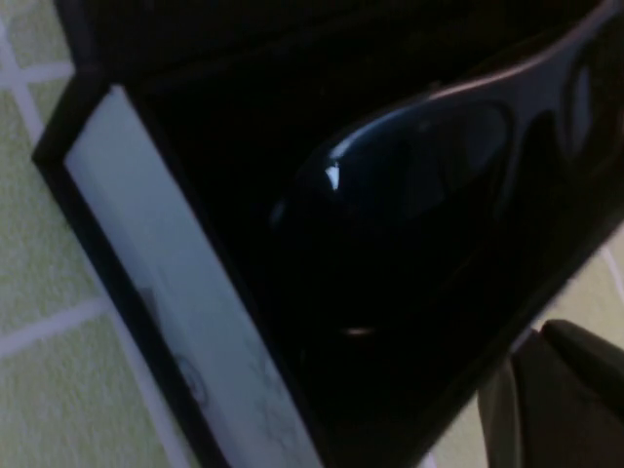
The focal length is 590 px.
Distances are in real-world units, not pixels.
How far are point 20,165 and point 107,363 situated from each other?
3.9cm

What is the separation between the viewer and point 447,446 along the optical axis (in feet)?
0.476

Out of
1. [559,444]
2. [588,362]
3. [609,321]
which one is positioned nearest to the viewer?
[559,444]

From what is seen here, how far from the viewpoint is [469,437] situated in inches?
5.84

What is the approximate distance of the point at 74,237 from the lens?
0.360ft

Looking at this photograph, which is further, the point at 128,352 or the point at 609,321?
the point at 609,321

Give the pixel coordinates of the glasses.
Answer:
(429, 175)

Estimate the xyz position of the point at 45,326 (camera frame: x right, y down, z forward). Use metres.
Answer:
(-0.047, 0.015, 0.105)

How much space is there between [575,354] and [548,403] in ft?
0.066

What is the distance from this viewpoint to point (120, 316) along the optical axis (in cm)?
11.0

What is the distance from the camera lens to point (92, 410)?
0.107m

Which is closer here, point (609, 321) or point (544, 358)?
point (544, 358)

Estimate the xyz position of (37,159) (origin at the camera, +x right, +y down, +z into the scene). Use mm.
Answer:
(-48, -15, 106)

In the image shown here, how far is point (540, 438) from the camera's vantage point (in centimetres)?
6.7

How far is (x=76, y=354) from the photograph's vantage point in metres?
0.107

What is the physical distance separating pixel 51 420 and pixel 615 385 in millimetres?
91

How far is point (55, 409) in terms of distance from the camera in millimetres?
104
